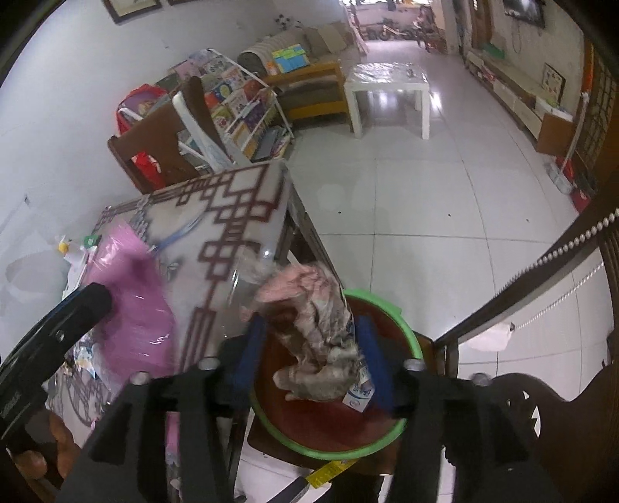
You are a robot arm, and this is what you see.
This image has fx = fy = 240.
Which is farther away in this picture, the point at (194, 311) or the point at (370, 411)?
the point at (370, 411)
Which is farther away in this picture, the point at (373, 88) or the point at (462, 259)?
the point at (373, 88)
Which is farther away in this picture, the point at (477, 213) or the point at (373, 349)?
the point at (477, 213)
For this image, determine the depth of the point at (370, 174). No need to be exact. Spell it out.
one hundred thirty-five centimetres
Quick check: how far is the point at (477, 213) from the point at (373, 349)? No need to be exact. Spell it out.
one hundred thirty-one centimetres
